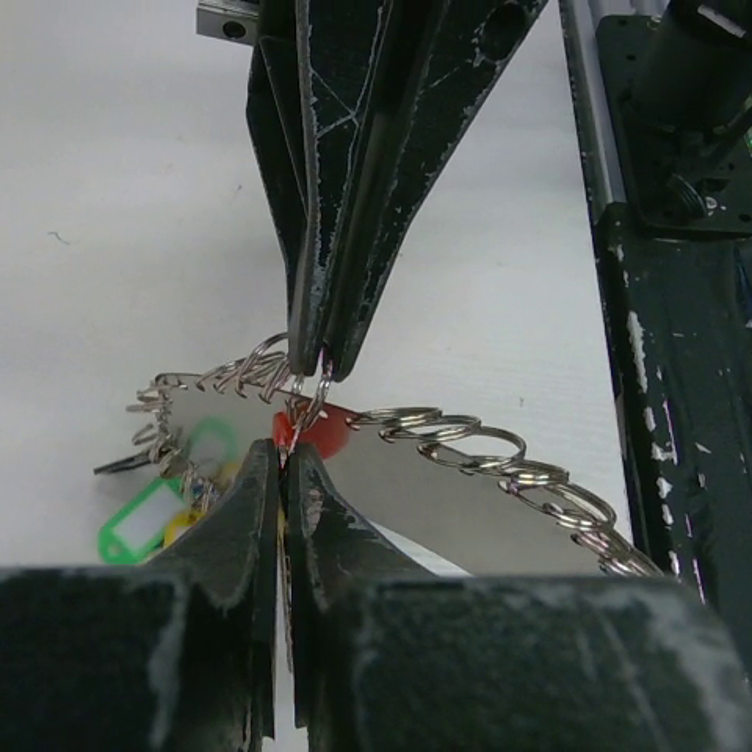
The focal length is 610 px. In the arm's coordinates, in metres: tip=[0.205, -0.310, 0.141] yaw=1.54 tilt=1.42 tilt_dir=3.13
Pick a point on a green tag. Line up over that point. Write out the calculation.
Green tag: pixel (130, 536)
Spot straight below the gripper: (316, 574)
Gap right in the image ≈ -0.068 m
Gap up in the image ≈ 0.007 m
Image right, in the arm's axes = (cos(yaw), sin(yaw)) = (cos(1.54), sin(1.54)) = (0.031, 1.000)
Image up, in the arm's axes = (-sin(yaw), cos(yaw)) = (-1.000, 0.031)
Move = gap right × image right + gap up × image up = -0.068 × (0.031, 1.000) + 0.007 × (-1.000, 0.031) = (-0.009, -0.068) m
Goal = tip + move = (0.205, -0.310) + (-0.009, -0.068) = (0.196, -0.378) m
Length of the move = √((-0.009)² + (-0.068)²) = 0.069 m
Lined up already (within 0.02 m)? 0.069 ≥ 0.02, so no
